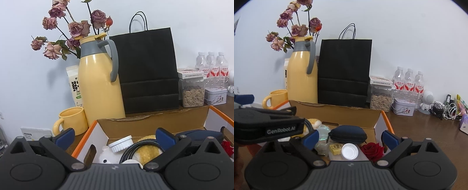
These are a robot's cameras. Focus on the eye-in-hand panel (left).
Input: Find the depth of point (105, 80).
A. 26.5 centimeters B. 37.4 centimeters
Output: B
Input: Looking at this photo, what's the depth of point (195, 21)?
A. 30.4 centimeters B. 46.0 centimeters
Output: B
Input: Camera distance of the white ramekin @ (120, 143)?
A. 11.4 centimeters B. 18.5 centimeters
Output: B
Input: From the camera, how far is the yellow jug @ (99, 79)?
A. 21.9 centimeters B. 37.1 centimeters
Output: B
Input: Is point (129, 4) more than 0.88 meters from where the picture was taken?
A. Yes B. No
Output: B
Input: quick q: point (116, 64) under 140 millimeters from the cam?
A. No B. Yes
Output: A
